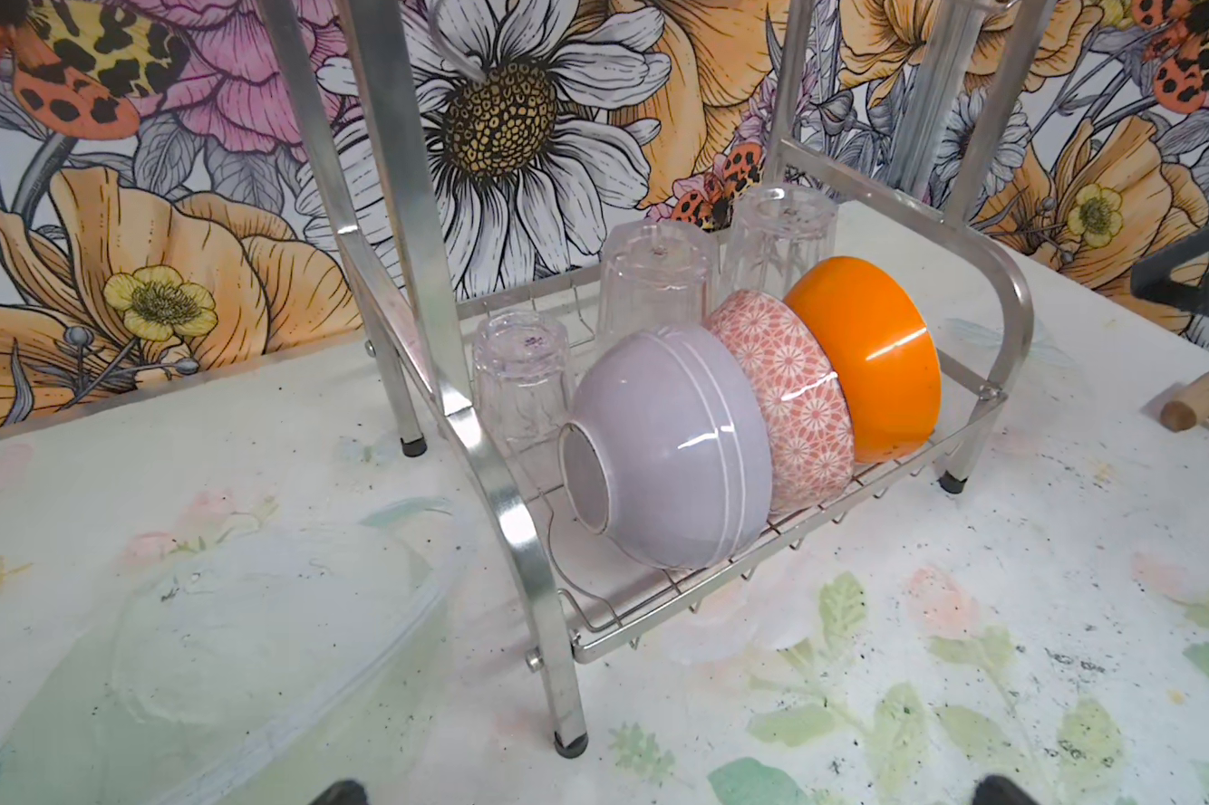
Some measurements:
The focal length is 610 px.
In terms of width, is the white bowl located at column 662, row 446 larger than 5.6 cm? Answer in JSON.
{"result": true}
The orange bowl located at column 849, row 302 is the target. Does the dish rack located at column 420, row 325 need to go farther from the camera or closer to it to reach it? Answer with one word. Answer in JSON.
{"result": "farther"}
Say whether the orange bowl located at column 849, row 302 appears up or down from the white bowl located at column 662, row 446 in the image. Answer in JSON.
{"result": "up"}
Going from the white bowl located at column 662, row 446 to the dish rack located at column 420, row 325, what are the camera-frame left/right, up/down and forward/back distances? Report lengths in cm. Use signs: + is right and down and forward. Answer in JSON.
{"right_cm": -8.0, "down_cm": -3.6, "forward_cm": -4.7}
Answer right or left: where is the white bowl located at column 662, row 446 relative to the orange bowl located at column 849, row 302 in the photo? Answer in JSON.
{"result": "left"}
